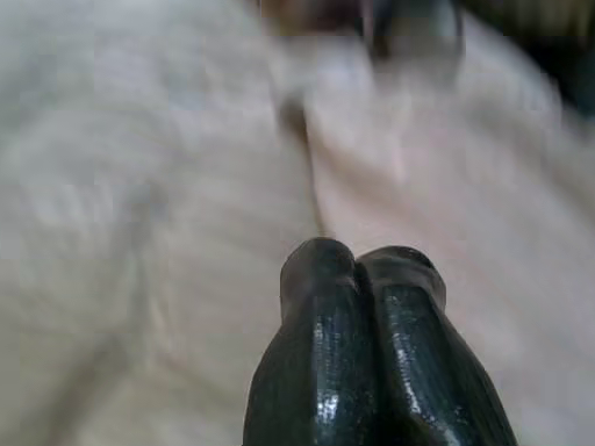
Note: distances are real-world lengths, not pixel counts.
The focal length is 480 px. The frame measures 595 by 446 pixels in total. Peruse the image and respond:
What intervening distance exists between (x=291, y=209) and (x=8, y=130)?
197 mm

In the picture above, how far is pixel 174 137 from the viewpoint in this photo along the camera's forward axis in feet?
1.206

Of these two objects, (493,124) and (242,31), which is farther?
(242,31)

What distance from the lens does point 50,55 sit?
37.6cm

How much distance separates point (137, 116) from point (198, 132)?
0.046m

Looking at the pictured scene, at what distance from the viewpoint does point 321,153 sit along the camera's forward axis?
1.112ft

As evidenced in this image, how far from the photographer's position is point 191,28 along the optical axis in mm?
454

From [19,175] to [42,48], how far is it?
0.130 metres

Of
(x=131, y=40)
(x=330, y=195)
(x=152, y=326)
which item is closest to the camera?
(x=152, y=326)

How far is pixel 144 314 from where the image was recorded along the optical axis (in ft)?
0.899

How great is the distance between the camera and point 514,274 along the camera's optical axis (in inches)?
9.08

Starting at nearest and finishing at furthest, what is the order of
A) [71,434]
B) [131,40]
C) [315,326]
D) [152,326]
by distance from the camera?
1. [315,326]
2. [71,434]
3. [152,326]
4. [131,40]

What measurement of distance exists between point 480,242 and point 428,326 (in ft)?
0.642

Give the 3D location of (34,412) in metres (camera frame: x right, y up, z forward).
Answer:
(-0.127, -0.092, 0.227)

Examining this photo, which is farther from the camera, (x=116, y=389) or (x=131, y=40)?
(x=131, y=40)

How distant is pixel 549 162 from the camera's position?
0.305 m

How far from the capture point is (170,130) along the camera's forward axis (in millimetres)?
370

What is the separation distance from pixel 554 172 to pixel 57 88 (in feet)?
1.171

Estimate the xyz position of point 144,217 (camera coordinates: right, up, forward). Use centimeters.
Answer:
(-10.1, 0.3, 31.6)

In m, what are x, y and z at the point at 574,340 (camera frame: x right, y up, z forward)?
(0.129, -0.055, 0.209)

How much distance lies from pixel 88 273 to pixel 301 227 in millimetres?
146

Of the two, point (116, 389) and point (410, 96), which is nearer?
point (116, 389)

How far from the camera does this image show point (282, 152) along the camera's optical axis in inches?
15.48
